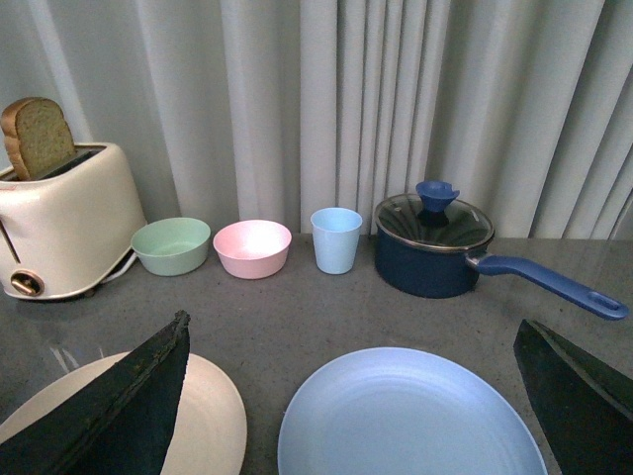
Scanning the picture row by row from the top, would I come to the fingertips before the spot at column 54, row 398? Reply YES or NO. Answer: YES
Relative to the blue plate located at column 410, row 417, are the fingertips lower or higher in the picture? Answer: higher
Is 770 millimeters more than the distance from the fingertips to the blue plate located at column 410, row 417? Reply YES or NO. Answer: YES
